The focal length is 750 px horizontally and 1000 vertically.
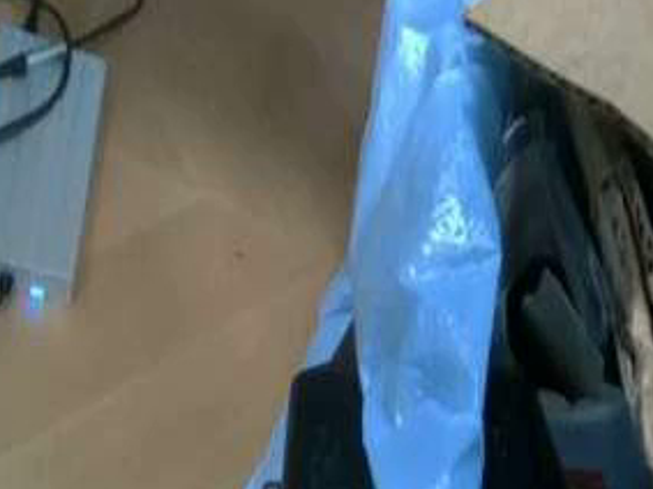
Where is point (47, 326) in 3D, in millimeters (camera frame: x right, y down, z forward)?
(-317, 71, 845)

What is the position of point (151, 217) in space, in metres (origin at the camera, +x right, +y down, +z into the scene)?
(-0.221, -0.023, 0.949)

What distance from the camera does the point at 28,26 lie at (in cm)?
97.2

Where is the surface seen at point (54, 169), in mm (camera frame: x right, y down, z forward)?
(-314, -63, 872)

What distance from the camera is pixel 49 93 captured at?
0.901 metres

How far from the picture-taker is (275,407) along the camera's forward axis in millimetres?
924

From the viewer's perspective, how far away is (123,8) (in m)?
1.049

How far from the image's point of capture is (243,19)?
113.3 cm

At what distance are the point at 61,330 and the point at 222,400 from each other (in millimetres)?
195

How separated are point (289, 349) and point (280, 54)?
1.177 feet

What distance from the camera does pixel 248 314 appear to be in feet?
3.125

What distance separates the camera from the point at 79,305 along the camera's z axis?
868 millimetres

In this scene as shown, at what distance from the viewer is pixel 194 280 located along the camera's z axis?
940mm

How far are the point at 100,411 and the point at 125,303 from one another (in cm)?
10.7

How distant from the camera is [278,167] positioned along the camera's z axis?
41.64 inches
